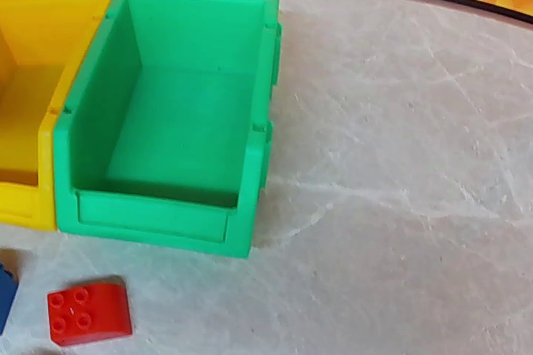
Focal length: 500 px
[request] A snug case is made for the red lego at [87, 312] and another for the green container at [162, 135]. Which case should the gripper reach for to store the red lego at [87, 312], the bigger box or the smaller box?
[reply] the smaller box
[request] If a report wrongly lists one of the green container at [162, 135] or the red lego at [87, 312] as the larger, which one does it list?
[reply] the red lego
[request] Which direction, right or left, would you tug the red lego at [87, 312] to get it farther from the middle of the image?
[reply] left
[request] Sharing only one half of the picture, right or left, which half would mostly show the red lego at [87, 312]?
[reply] left
